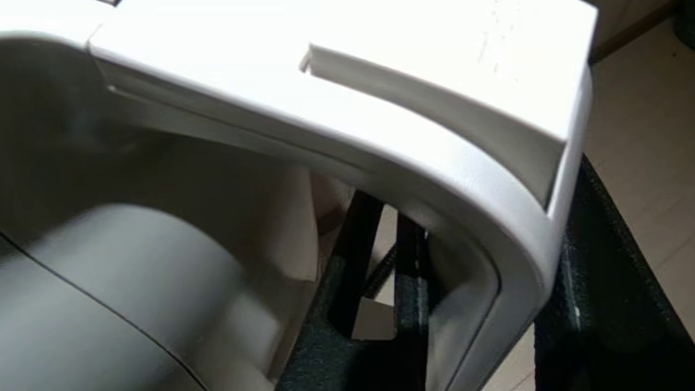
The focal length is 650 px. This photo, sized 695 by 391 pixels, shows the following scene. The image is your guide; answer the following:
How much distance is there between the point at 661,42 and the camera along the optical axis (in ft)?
4.18

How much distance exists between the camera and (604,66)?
48.69 inches

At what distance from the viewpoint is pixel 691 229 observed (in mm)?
1096

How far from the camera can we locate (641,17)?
1256mm

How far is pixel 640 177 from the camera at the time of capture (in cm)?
114.3

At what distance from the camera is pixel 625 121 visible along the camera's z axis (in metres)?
1.20
